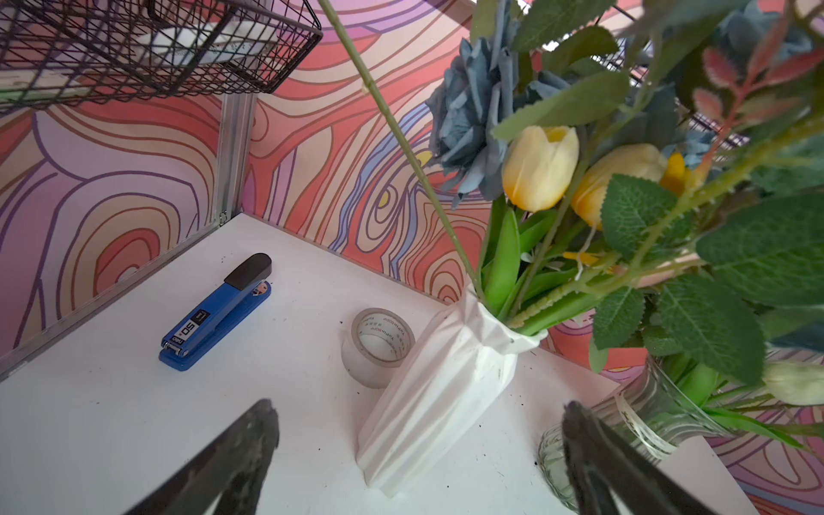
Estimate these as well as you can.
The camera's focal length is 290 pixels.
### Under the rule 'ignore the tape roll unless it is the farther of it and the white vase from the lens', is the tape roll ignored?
no

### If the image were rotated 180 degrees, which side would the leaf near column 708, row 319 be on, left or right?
left

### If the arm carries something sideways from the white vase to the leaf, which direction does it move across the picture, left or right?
right

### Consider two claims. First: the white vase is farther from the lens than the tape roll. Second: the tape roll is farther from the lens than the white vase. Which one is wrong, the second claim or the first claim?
the first claim

